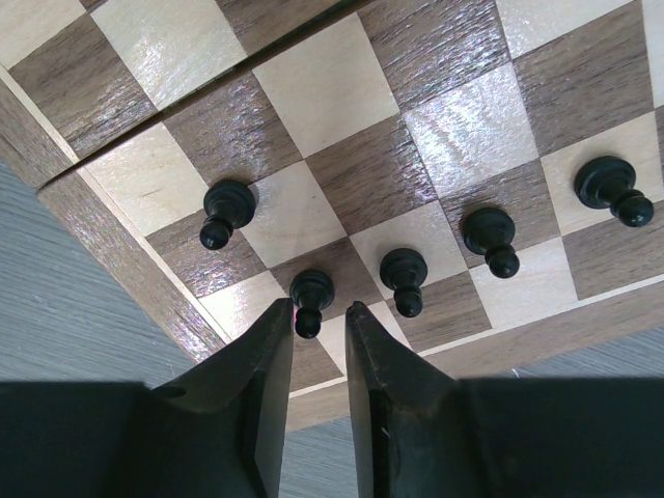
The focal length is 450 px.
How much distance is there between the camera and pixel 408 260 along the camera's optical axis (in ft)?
0.477

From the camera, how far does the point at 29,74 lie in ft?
0.399

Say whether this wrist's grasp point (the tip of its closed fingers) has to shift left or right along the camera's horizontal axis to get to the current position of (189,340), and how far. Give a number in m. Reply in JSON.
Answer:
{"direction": "left", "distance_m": 0.051}

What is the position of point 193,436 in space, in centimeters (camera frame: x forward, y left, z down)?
(4.7, 1.5, 2.0)

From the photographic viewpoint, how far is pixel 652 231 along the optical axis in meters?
0.142

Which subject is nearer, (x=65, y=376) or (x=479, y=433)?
(x=479, y=433)

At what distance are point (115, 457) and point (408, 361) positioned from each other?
66 mm

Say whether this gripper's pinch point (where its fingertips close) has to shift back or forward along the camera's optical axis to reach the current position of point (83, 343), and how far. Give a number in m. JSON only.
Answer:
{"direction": "forward", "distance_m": 0.066}

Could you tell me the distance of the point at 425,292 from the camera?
158 millimetres

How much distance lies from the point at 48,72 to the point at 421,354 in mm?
154

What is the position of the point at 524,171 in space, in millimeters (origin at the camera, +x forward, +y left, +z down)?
(132, -57, -23)

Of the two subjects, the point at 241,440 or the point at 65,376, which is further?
the point at 65,376

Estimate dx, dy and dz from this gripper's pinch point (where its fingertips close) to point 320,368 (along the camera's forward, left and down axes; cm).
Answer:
(3.3, 0.0, 2.9)

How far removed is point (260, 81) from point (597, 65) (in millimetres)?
87

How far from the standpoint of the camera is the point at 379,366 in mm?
87

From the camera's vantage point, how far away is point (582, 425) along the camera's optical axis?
3.2 cm

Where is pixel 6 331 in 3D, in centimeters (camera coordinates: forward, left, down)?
(21.3, 15.8, 4.0)

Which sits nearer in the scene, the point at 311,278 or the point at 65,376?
the point at 311,278

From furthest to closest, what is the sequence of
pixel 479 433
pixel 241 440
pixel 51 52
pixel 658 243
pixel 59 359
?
pixel 59 359, pixel 658 243, pixel 51 52, pixel 241 440, pixel 479 433

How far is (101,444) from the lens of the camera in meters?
0.032

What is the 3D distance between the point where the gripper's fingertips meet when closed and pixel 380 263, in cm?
2.6

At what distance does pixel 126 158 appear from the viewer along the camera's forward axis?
0.134 meters

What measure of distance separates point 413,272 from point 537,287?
4.7cm

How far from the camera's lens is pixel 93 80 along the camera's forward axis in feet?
0.400

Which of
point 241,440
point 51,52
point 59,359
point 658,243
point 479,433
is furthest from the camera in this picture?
point 59,359

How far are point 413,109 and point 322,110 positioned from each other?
0.082ft

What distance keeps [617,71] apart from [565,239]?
5.1cm
